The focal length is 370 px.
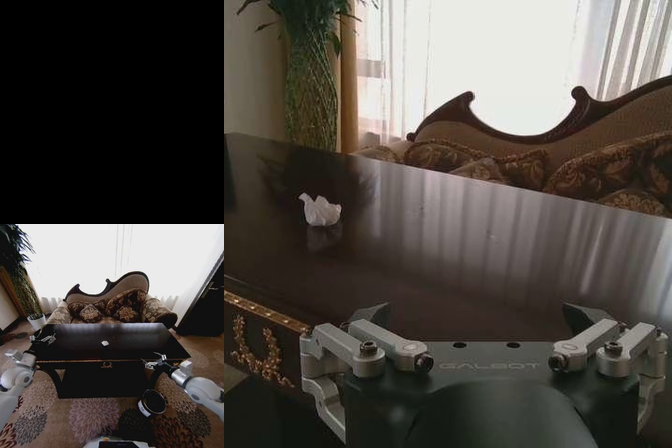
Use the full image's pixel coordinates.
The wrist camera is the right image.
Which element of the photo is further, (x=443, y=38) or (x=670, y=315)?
(x=443, y=38)

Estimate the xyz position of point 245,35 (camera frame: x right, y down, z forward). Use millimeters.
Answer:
(-1394, -1301, 2547)

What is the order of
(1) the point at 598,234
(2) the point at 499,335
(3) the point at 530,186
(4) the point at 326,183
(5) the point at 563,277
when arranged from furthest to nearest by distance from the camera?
(3) the point at 530,186, (4) the point at 326,183, (1) the point at 598,234, (5) the point at 563,277, (2) the point at 499,335

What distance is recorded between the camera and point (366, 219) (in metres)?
0.487

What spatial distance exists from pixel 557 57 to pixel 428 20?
2.974 feet

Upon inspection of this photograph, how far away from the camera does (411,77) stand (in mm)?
2636

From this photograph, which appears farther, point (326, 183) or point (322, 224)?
point (326, 183)

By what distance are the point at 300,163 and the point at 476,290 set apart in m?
0.511

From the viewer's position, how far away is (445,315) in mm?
307

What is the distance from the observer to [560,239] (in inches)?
18.19

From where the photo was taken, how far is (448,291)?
1.120 ft

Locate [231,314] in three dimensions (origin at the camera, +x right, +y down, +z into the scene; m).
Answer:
(-0.225, 0.094, 0.385)

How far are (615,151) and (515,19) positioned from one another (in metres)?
1.249

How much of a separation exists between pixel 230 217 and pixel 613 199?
130.7cm

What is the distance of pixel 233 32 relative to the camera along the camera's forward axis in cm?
246.9

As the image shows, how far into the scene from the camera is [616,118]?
1.635m

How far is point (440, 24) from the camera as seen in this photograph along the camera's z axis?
2422 mm
